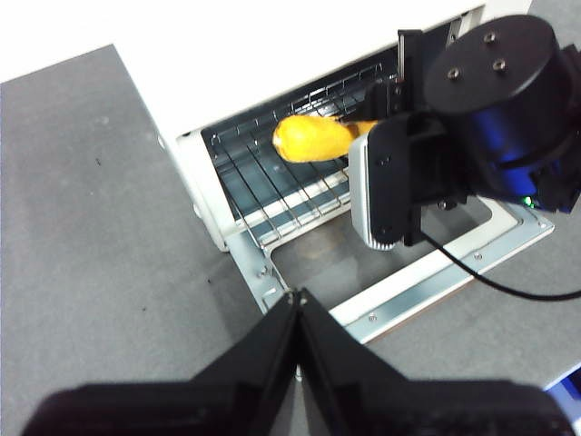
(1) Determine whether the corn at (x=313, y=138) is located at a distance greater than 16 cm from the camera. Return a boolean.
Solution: true
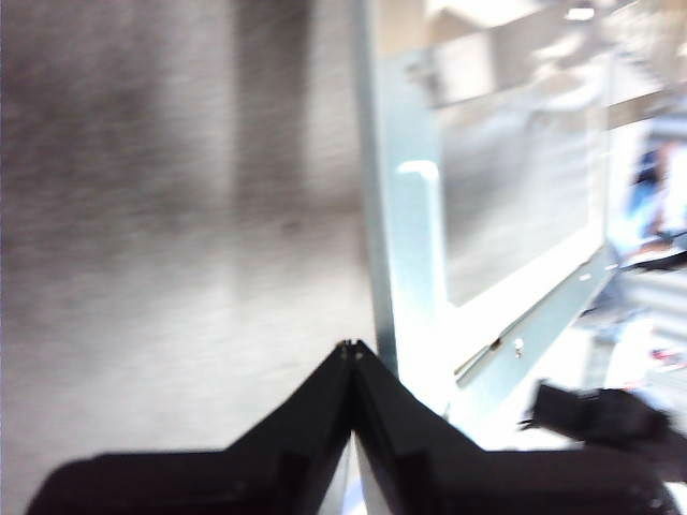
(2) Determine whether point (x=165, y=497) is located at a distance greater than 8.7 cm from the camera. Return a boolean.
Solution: false
